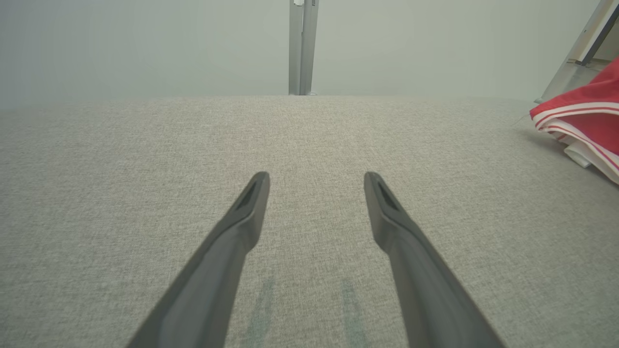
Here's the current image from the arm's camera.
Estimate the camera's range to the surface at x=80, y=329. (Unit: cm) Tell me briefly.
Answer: The scene depth at the surface at x=80, y=329 is 11.6 cm.
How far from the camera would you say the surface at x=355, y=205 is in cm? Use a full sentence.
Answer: Looking through the camera, the surface at x=355, y=205 is about 19.5 cm away.
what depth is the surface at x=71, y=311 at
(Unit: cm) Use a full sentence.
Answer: From the lens, the surface at x=71, y=311 is about 12.2 cm away.
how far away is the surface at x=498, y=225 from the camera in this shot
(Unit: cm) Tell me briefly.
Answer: The surface at x=498, y=225 sits 19.0 cm from the camera.
